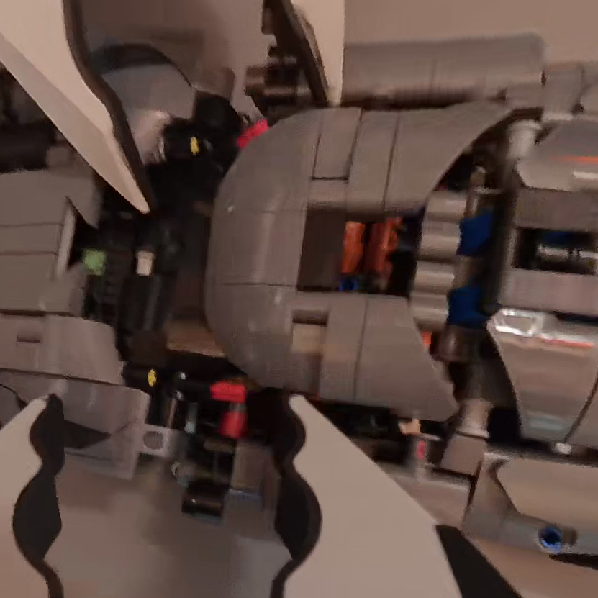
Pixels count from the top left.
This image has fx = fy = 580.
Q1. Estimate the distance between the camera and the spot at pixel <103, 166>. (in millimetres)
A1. 153

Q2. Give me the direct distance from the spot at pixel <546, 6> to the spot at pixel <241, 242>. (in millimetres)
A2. 146

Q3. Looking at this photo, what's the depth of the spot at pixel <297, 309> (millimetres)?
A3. 142

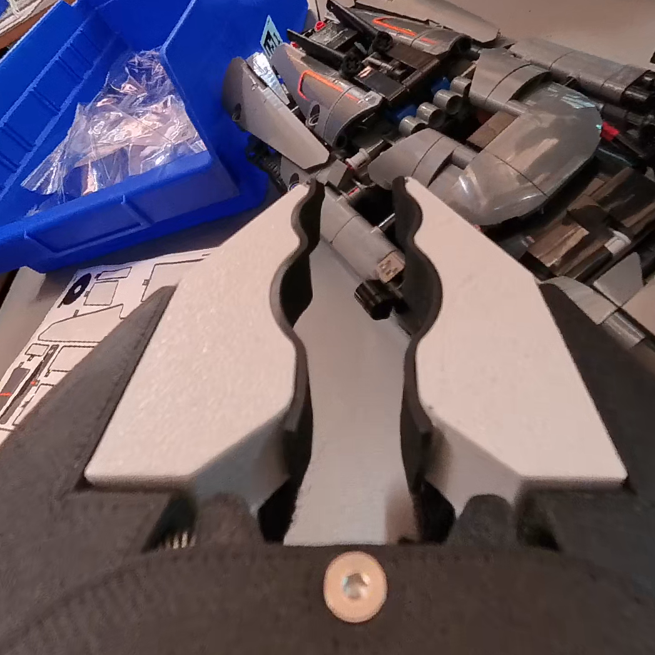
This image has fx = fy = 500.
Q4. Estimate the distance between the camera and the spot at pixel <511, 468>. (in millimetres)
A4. 66

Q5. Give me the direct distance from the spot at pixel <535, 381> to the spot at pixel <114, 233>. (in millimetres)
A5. 278

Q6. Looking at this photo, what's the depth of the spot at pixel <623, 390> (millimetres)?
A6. 74

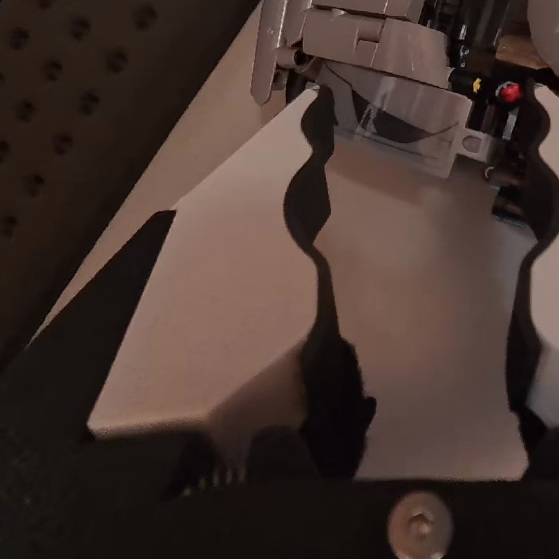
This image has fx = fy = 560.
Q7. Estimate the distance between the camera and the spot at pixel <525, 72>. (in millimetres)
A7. 135

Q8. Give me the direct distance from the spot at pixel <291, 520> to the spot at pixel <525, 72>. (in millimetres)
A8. 126

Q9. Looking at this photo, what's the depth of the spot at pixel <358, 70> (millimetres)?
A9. 161

